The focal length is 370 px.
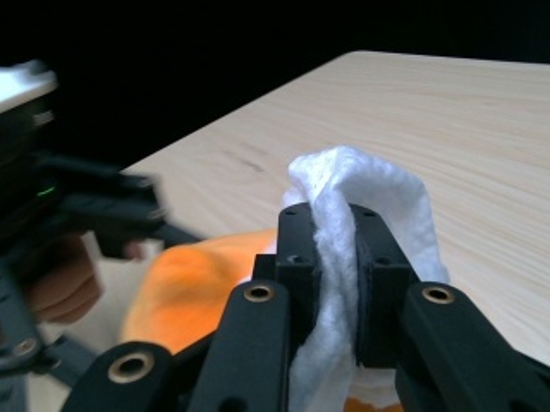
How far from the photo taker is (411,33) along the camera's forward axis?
123.5cm

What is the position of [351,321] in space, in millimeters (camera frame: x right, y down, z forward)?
(17, 25, 80)

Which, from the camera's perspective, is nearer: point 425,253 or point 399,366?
point 399,366

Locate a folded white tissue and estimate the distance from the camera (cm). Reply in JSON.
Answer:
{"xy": [370, 184], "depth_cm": 11.2}

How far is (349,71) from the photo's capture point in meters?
0.596

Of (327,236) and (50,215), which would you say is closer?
(327,236)

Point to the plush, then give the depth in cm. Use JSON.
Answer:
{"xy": [191, 284], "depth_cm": 12.7}

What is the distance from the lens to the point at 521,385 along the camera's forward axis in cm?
4.6

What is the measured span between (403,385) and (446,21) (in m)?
1.612

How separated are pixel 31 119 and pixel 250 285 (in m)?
0.154

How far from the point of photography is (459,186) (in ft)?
0.989

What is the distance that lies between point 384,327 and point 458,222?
0.746ft

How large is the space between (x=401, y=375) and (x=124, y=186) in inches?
6.50

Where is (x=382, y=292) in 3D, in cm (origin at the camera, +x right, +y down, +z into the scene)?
(2.1, 1.7, 7.2)

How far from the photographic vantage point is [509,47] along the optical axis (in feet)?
4.407

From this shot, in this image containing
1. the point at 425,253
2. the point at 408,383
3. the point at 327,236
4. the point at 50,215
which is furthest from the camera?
the point at 50,215

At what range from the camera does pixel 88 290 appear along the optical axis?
21.6cm

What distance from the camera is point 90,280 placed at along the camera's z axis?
8.56 inches

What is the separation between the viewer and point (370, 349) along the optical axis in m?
0.076
